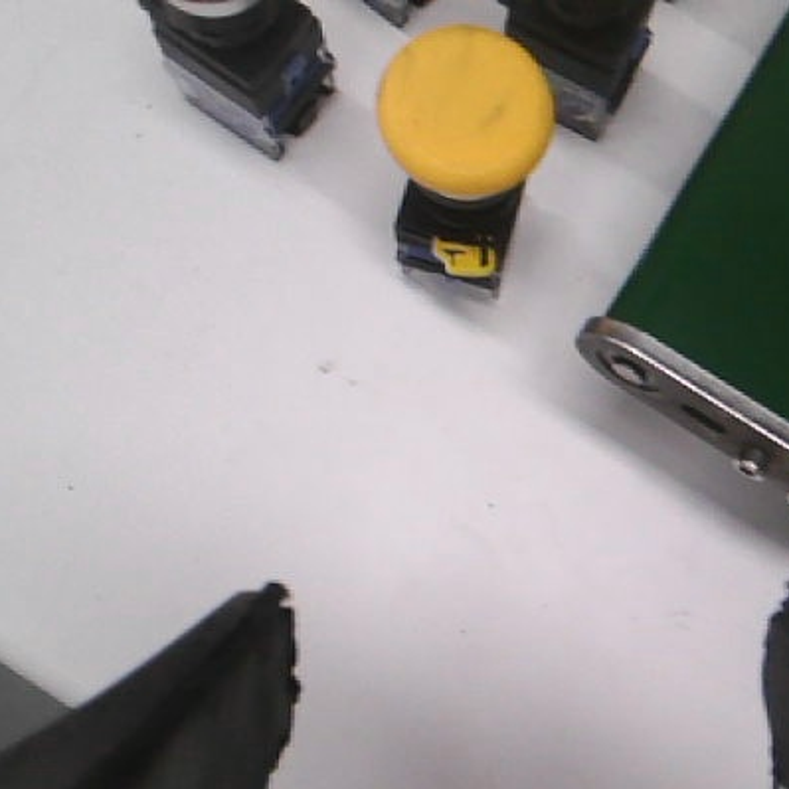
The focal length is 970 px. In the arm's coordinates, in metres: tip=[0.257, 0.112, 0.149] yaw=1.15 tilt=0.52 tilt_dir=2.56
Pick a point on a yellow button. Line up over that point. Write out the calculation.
Yellow button: at (463, 97)
Spot straight below the gripper: (463, 641)
Error right in the image ≈ -0.009 m
Error up in the image ≈ 0.119 m
Image right, in the arm's axes = (cos(yaw), sin(yaw)) = (cos(1.15), sin(1.15)) = (0.408, 0.913)
Image up, in the arm's axes = (-sin(yaw), cos(yaw)) = (-0.913, 0.408)
Move = error right × image right + error up × image up = -0.009 × (0.408, 0.913) + 0.119 × (-0.913, 0.408) = (-0.112, 0.040) m
New position = tip + move = (0.257, 0.112) + (-0.112, 0.040) = (0.145, 0.152) m
Distance to move = √((-0.112)² + 0.040²) = 0.119 m
Lined up to begin with (within 0.02 m)? 0.119 ≥ 0.02, so no
